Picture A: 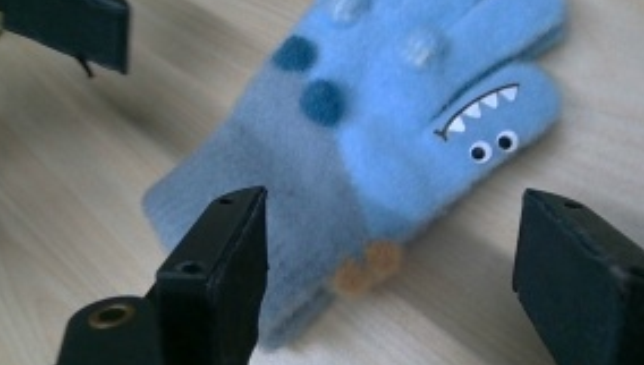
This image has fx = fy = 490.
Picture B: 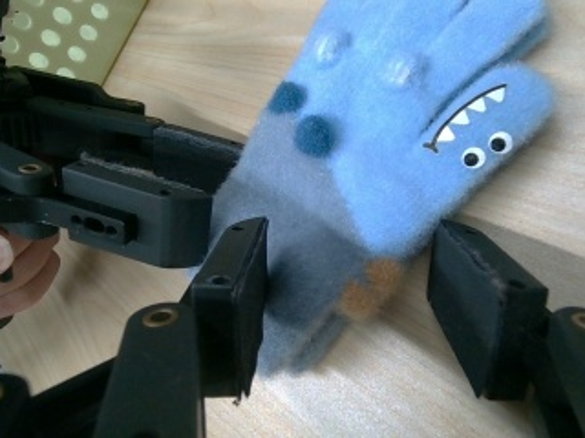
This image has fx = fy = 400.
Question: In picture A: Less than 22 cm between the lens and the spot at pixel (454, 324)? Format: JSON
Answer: {"value": true}

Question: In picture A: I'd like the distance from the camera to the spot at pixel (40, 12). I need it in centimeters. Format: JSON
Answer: {"value_cm": 15.2}

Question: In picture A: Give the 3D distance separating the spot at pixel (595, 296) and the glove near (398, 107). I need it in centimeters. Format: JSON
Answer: {"value_cm": 7.7}

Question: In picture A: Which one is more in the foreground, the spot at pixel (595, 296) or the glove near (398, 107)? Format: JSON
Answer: {"value": "spot at pixel (595, 296)"}

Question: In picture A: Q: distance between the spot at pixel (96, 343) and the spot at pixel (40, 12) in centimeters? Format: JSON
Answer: {"value_cm": 13.0}

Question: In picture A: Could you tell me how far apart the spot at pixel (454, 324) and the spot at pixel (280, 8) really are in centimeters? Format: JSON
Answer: {"value_cm": 13.1}

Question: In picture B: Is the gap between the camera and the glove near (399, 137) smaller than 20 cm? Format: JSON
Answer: {"value": true}

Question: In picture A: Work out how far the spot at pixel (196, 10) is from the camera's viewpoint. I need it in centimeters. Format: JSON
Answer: {"value_cm": 20.8}

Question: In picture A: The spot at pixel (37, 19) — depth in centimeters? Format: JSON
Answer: {"value_cm": 15.4}

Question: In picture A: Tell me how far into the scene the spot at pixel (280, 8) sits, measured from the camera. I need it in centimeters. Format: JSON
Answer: {"value_cm": 18.9}

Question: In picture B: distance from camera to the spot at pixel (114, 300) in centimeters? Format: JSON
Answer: {"value_cm": 19.5}

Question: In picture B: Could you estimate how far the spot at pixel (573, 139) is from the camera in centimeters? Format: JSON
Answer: {"value_cm": 9.8}

